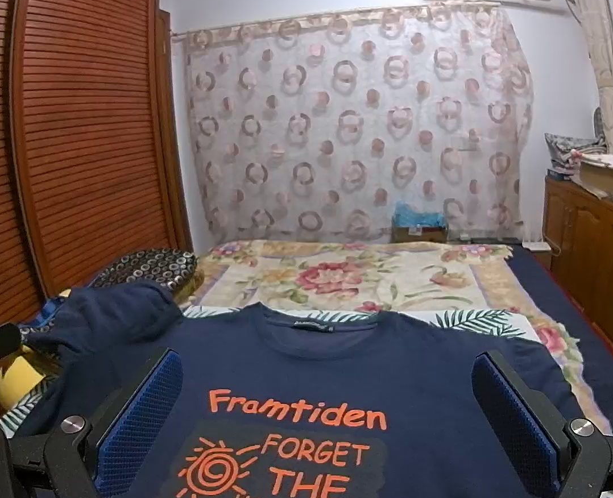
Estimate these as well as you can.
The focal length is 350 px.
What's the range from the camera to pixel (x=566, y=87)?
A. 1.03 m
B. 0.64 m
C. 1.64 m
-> C
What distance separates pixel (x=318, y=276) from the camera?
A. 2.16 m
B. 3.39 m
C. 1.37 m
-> C
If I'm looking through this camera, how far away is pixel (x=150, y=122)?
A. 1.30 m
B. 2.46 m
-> A
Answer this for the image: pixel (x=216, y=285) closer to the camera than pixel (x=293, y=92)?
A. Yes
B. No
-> A
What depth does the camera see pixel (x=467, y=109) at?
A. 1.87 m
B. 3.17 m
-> A
